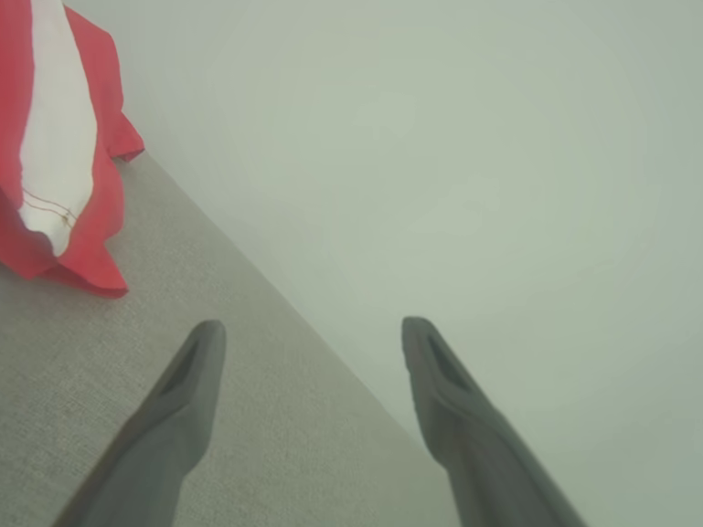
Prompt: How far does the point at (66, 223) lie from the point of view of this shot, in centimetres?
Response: Roughly 19.5cm.

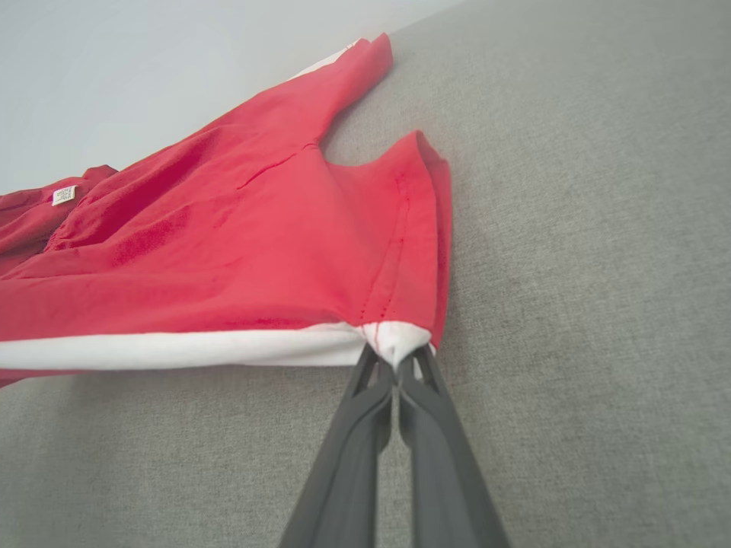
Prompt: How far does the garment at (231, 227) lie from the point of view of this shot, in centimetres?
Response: Roughly 23.7cm.

